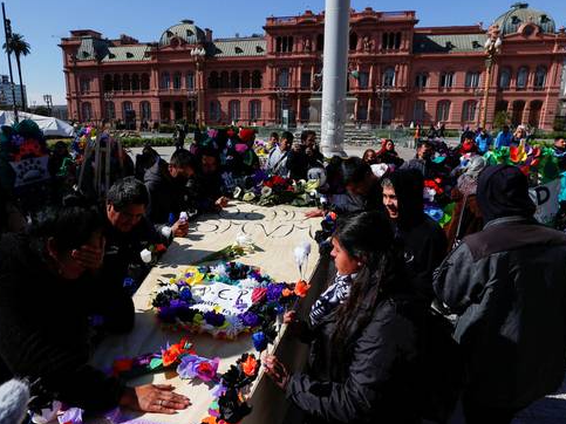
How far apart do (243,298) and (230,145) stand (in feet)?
10.7

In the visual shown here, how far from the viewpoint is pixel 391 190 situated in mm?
2795

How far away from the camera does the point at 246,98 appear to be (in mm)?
49203

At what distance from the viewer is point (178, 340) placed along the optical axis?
208cm

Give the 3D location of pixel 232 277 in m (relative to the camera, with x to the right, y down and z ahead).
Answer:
(-0.34, 0.44, 2.74)

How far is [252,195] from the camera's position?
4.73 m

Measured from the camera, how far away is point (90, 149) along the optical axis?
15.8 ft

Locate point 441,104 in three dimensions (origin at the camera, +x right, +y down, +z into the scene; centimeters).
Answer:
(1716, -1165, 4522)

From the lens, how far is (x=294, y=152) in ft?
22.2

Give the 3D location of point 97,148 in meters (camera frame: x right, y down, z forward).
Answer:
(-2.16, -0.74, 4.73)

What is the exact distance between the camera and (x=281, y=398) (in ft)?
8.42

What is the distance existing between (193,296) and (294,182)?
132 inches

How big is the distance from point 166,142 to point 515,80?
122 feet

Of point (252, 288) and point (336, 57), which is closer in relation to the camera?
point (252, 288)

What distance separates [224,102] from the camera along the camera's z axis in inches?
1972

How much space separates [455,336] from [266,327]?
3.35 feet

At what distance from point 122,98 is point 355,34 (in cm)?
2954

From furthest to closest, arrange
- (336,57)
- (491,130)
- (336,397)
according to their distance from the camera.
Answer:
(491,130)
(336,57)
(336,397)

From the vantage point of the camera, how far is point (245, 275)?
2.76 m

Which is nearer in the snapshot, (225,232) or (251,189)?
(225,232)

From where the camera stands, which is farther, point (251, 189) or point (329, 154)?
point (329, 154)

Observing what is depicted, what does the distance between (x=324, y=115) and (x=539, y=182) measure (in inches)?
262

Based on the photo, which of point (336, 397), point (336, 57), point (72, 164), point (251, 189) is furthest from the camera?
point (336, 57)
